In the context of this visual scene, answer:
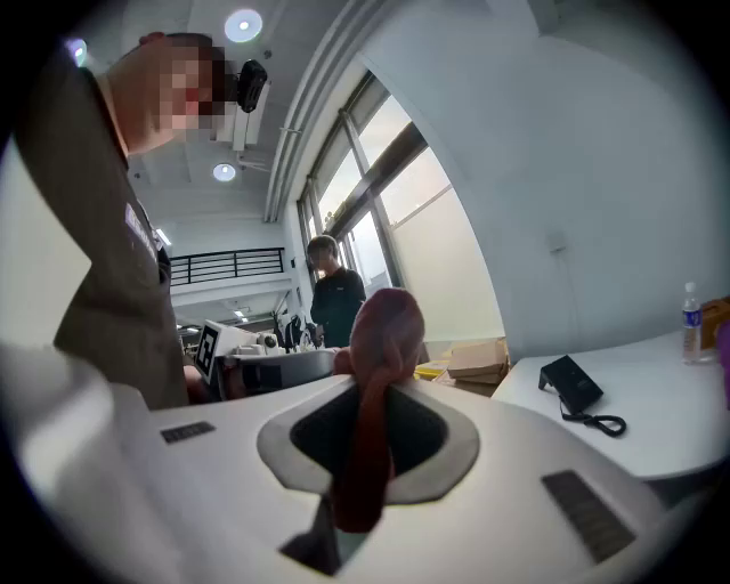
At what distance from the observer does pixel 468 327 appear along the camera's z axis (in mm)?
1236

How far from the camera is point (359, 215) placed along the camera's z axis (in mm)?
2084

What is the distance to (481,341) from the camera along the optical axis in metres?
1.157

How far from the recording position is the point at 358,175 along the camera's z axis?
6.794ft

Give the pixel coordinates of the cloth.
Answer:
(382, 343)

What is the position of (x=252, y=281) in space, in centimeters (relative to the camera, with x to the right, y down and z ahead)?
(-293.3, -25.2, 388.0)

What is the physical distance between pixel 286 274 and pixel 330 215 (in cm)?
249.0

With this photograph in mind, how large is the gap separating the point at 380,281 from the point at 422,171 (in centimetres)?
119.3

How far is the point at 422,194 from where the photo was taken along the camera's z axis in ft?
4.538

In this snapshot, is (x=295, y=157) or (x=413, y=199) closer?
(x=413, y=199)

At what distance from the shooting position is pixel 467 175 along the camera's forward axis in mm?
776

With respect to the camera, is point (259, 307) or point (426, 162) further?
point (259, 307)

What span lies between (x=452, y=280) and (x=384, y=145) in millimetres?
1735

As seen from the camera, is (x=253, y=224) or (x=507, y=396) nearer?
(x=507, y=396)

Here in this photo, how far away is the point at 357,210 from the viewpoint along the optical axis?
2055mm

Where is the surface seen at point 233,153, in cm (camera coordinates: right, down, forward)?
(-301.6, -308.1, 260.9)

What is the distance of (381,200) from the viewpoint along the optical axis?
1815 millimetres

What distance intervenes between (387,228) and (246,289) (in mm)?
3941

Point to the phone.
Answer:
[569, 379]
